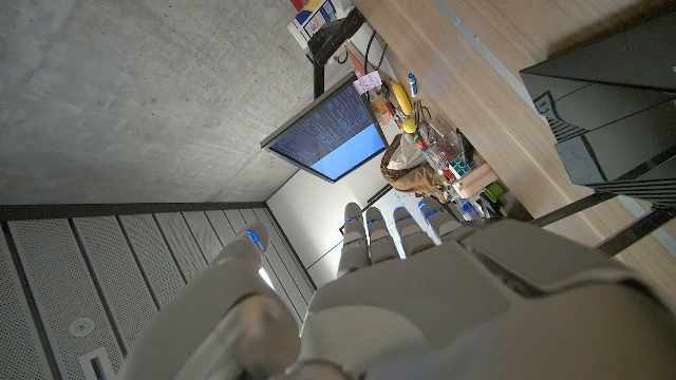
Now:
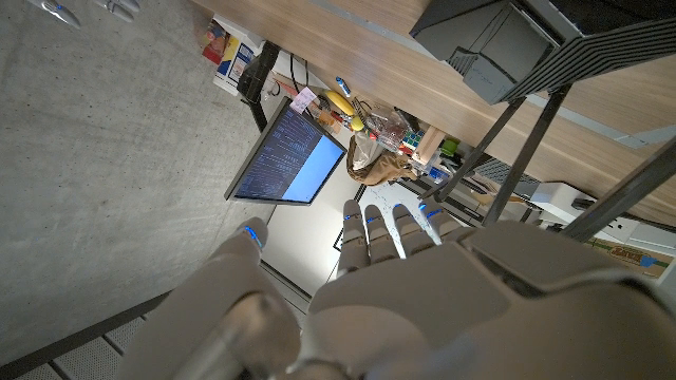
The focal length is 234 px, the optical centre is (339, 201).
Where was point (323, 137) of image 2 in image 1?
[372, 125]
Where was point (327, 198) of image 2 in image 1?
[352, 183]
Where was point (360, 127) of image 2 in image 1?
[411, 130]
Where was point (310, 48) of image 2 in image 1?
[395, 32]
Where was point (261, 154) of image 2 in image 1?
[308, 118]
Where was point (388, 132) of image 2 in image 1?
[438, 149]
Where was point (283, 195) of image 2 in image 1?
[313, 165]
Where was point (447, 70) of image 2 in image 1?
[538, 123]
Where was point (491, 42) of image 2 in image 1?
[616, 127]
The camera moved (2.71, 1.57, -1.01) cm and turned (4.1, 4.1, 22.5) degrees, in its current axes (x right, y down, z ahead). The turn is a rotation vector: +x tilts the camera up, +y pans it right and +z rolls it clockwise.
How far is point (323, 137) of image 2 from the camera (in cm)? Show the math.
Same point in image 1: (372, 125)
Lens distortion: small
With the camera's turn undone = (372, 125) rotated by (-4.1, -4.1, -22.5) degrees = (327, 140)
Shift in x = 327 − 323 = 4 px, too small to triangulate
Estimated depth ≈ 102.5 cm
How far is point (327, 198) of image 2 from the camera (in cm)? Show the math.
Same point in image 1: (352, 183)
Lens distortion: small
With the camera's turn undone = (352, 183) rotated by (-4.1, -4.1, -22.5) degrees = (331, 199)
Shift in x = 331 − 327 = 4 px, too small to triangulate
Estimated depth ≈ 248.1 cm
